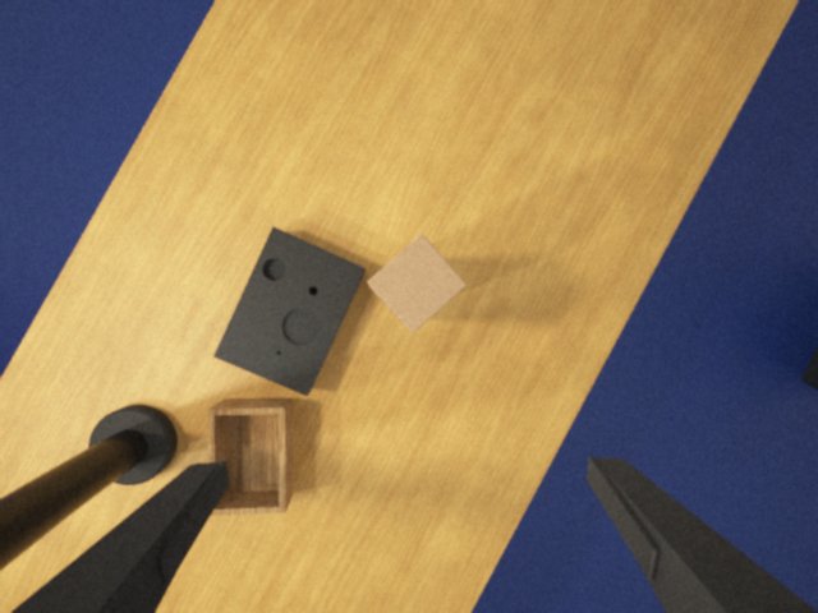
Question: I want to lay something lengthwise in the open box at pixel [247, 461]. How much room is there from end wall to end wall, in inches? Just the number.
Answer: 4

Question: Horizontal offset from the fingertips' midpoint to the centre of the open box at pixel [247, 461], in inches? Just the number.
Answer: 8

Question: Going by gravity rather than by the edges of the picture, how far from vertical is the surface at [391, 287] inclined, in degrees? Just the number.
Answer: 90

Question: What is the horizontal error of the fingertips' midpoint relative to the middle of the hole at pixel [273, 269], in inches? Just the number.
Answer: 5

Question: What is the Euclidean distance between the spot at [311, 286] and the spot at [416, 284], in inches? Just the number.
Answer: 8

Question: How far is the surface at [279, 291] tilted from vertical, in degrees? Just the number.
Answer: 90

